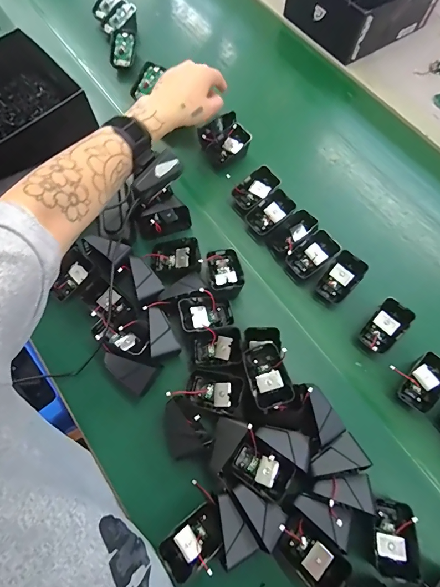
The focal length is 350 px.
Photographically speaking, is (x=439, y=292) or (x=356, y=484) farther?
(x=439, y=292)

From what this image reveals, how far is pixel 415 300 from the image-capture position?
493mm

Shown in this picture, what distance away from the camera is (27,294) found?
283 mm

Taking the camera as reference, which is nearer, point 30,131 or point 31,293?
point 31,293

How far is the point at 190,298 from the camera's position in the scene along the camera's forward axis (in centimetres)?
45.1

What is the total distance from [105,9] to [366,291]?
724 mm

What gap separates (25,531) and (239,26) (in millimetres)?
1457

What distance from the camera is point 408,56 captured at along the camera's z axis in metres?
0.683

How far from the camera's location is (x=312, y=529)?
1.223ft

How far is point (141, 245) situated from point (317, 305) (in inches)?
10.63

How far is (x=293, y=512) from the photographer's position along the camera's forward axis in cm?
37.5

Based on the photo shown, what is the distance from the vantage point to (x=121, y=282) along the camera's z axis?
0.488 metres

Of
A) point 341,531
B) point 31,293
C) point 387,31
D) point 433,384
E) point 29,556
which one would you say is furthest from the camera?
point 387,31

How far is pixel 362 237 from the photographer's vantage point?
53.5 centimetres

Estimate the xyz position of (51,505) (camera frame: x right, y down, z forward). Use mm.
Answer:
(-106, 134, 222)

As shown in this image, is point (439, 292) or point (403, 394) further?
point (439, 292)

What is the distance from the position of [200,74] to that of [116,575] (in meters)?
0.534

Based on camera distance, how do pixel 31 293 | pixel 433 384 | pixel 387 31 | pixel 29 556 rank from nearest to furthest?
pixel 29 556, pixel 31 293, pixel 433 384, pixel 387 31

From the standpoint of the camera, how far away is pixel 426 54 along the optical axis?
0.689 metres

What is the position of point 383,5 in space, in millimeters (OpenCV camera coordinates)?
(285, -502, 613)

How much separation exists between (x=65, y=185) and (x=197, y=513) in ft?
1.203

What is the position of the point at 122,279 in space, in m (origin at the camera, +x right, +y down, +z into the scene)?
(-0.137, -0.020, 0.492)

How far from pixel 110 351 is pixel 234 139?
0.385m
